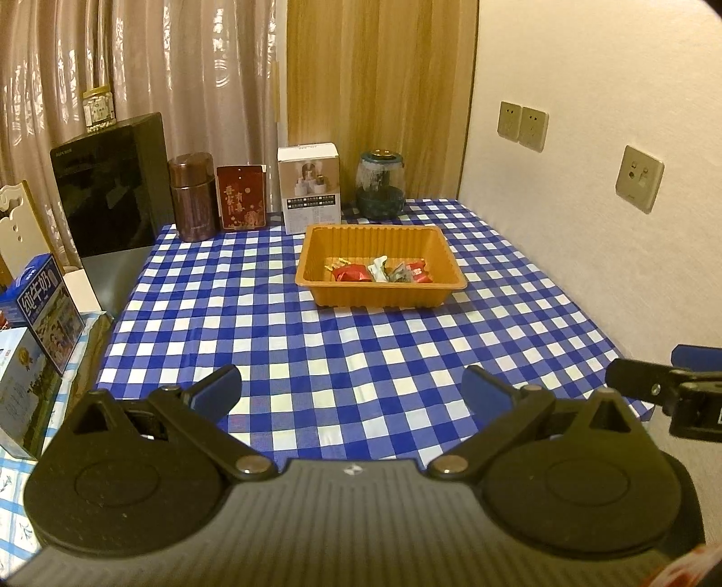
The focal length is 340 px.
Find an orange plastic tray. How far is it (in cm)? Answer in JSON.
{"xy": [359, 243], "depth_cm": 69.0}
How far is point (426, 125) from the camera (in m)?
0.837
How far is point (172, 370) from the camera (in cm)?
43.3
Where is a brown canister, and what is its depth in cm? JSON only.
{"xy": [192, 170], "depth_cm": 66.1}
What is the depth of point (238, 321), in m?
0.532
